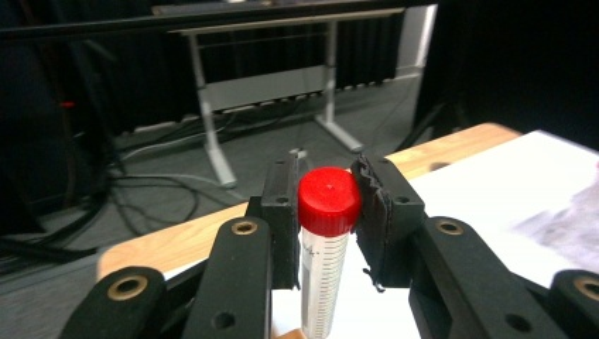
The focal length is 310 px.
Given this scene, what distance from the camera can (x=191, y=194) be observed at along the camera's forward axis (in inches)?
57.00

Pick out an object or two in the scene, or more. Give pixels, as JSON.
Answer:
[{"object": "clear graduated tube", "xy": [324, 276]}]

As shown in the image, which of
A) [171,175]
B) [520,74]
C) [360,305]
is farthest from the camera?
[171,175]

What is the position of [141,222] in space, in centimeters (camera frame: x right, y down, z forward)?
(-66.7, 22.2, 129.3)

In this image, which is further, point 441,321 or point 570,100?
point 570,100

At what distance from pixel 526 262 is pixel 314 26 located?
6.302 feet

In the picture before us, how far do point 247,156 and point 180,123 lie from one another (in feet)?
2.106

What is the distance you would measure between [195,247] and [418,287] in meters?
0.382

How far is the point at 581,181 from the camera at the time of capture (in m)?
0.482

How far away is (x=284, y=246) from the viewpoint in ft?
0.249

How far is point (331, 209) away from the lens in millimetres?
79

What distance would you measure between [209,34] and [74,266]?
4.277 feet

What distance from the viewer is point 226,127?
1.969 m

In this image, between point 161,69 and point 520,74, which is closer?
point 520,74

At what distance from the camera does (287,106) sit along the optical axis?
7.448ft

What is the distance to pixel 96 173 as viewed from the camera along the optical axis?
4.432 feet

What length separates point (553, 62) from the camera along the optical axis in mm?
997

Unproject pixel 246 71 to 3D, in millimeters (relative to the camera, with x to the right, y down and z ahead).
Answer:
(-330, -613, 1905)
